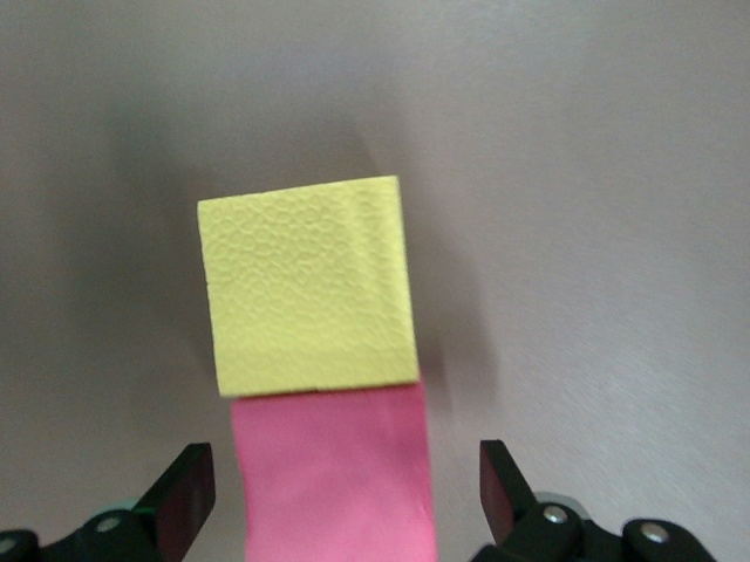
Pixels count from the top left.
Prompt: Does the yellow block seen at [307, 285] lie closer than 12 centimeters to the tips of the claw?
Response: yes

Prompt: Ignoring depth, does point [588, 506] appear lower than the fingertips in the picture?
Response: Yes.

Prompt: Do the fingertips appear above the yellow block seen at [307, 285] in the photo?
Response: No.

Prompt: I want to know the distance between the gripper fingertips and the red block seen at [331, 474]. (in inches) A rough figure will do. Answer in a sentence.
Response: From the fingertips, the distance to the red block seen at [331, 474] comes to 1 inch.

